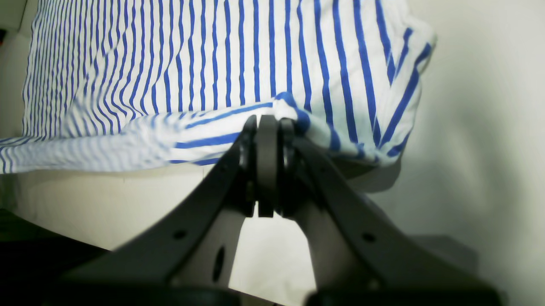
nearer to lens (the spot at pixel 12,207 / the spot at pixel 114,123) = the spot at pixel 114,123
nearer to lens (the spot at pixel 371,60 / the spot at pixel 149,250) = the spot at pixel 149,250
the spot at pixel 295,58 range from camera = 226mm
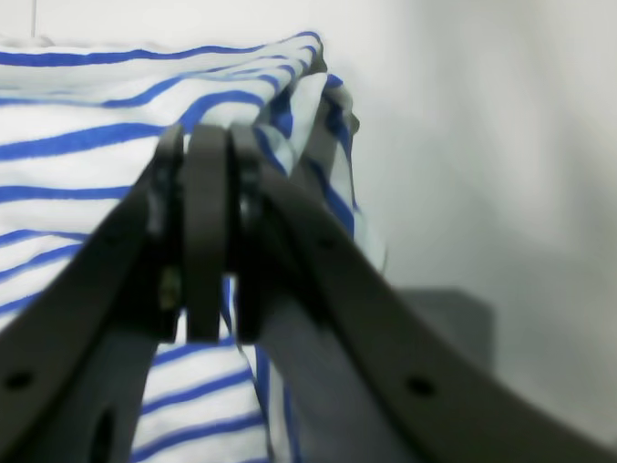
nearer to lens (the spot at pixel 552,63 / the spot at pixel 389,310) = the spot at pixel 389,310
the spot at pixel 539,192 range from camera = 200mm
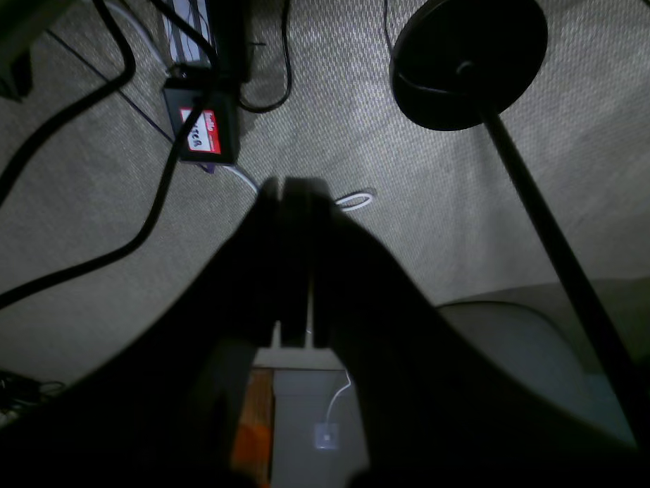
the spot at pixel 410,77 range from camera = 470mm
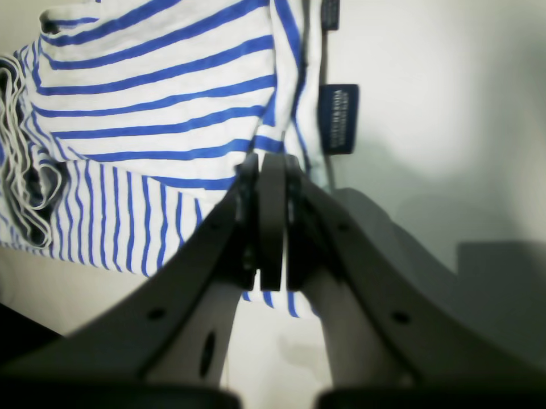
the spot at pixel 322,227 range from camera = 85mm
